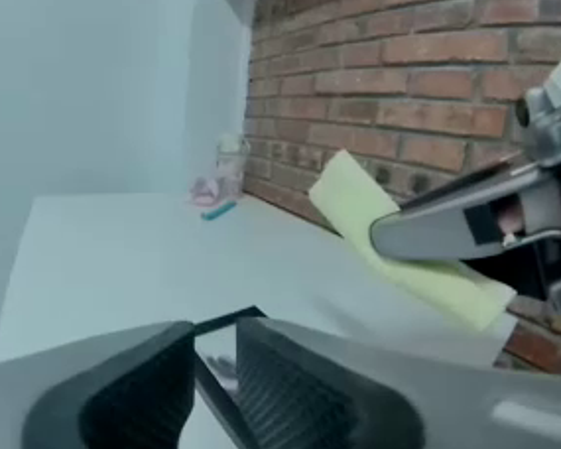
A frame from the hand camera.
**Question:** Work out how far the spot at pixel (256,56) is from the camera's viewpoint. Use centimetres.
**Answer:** 82.9 cm.

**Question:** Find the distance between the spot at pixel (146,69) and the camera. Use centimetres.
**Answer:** 76.1 cm.

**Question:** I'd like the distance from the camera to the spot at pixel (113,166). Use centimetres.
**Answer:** 77.4 cm.

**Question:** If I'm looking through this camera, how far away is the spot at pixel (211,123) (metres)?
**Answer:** 0.854 m.

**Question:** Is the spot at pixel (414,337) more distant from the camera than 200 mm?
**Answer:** Yes.

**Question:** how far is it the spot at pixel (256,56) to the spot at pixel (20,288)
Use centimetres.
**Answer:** 86.0 cm.

